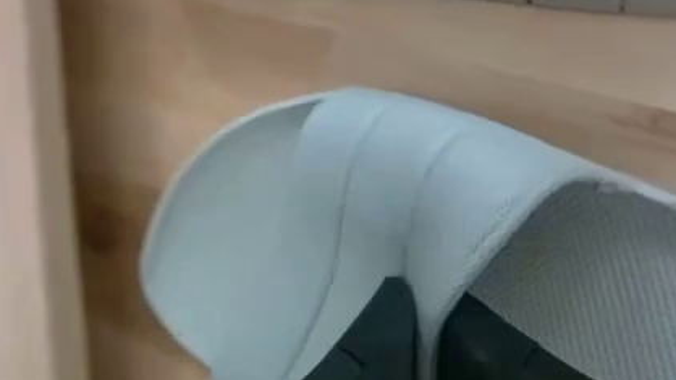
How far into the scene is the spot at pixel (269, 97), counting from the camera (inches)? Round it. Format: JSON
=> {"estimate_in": 8}
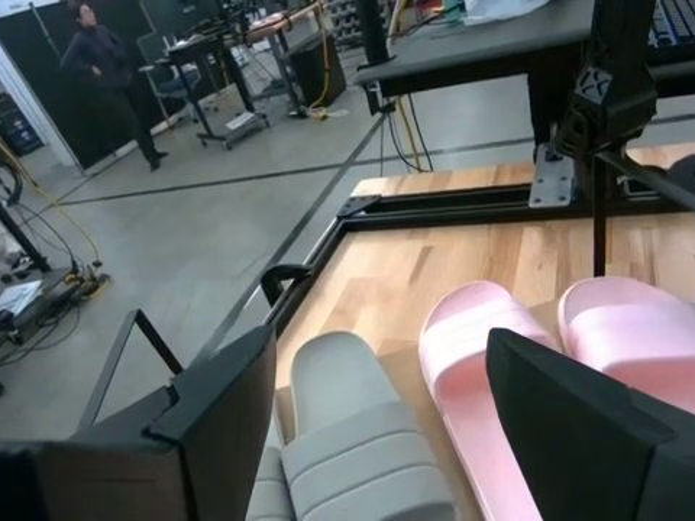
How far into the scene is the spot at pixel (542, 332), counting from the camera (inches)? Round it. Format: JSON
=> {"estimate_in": 14}
